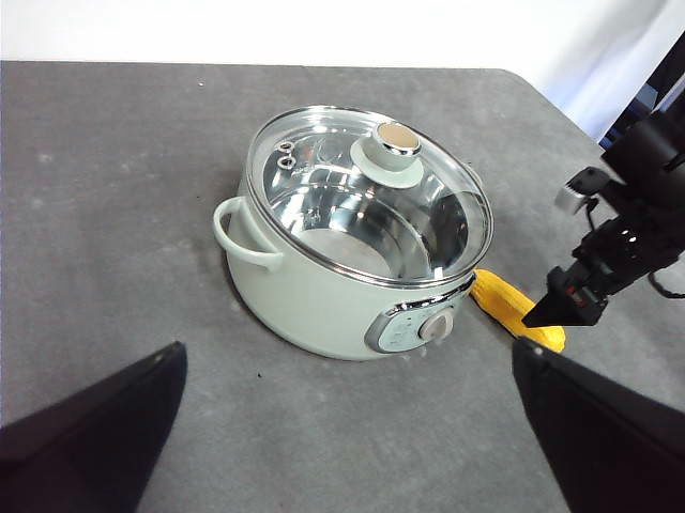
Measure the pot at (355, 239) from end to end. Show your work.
Real size ≈ 22.1 cm
Opposite edges: (241, 180), (467, 293)
Size in pixels = √((467 - 241)² + (293 - 180)²) = 253 px
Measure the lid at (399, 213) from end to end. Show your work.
Real size ≈ 23.1 cm
Opposite edges: (253, 140), (483, 255)
Size in pixels = √((483 - 253)² + (255 - 140)²) = 257 px
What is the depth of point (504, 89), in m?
1.051
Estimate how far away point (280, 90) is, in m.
0.776
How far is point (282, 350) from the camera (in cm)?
47.0
